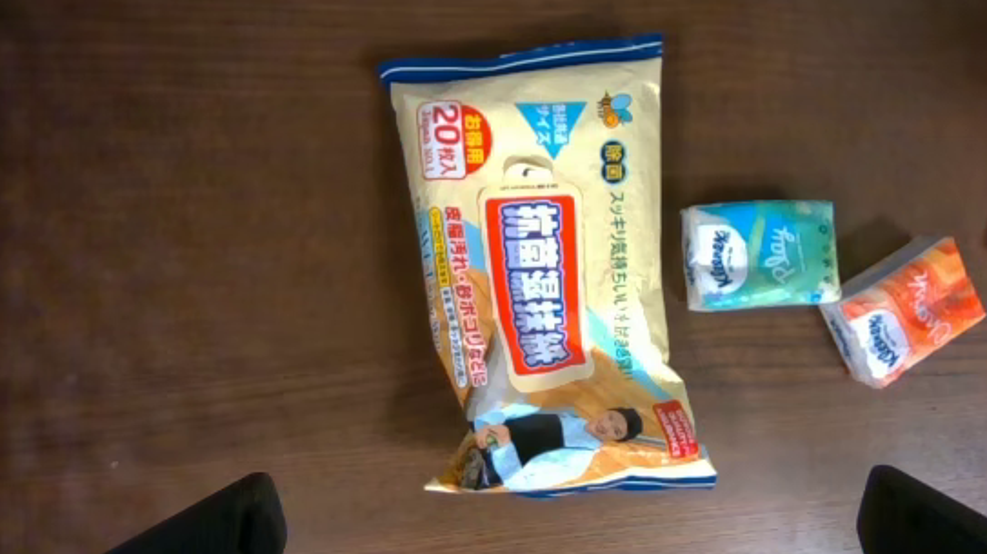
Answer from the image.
### If motion from the yellow wipes pack @ [528, 124]'s position to the green packet @ [758, 242]'s position continued one more equal step, would it end up to the left or right of the green packet @ [758, 242]?
A: right
B: left
A

### Which one, the yellow wipes pack @ [528, 124] or the green packet @ [758, 242], is not the rightmost of the two?
A: the green packet
B: the yellow wipes pack
B

### Picture a shutter sliding up over the image from the bottom. Which gets covered first: the green packet @ [758, 242] or the yellow wipes pack @ [528, 124]?
A: the yellow wipes pack
B: the green packet
B

